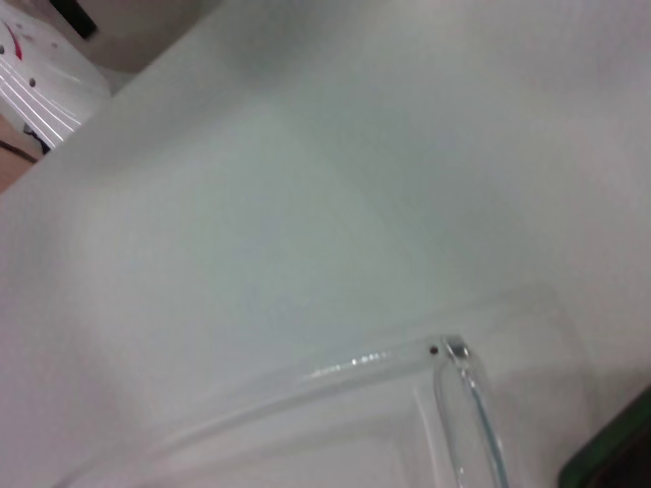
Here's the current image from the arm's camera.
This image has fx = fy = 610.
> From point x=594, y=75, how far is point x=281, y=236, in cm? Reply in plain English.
The distance from point x=594, y=75 to point x=281, y=236 is 12 cm.
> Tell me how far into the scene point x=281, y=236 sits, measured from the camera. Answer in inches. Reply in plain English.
In camera coordinates, point x=281, y=236 has a depth of 8 in.
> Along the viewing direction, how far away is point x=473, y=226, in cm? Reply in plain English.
The depth of point x=473, y=226 is 20 cm.
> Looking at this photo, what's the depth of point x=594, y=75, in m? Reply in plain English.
Point x=594, y=75 sits 0.20 m from the camera.
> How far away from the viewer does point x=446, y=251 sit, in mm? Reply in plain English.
Point x=446, y=251 appears at a camera distance of 200 mm.
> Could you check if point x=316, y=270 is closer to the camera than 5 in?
no
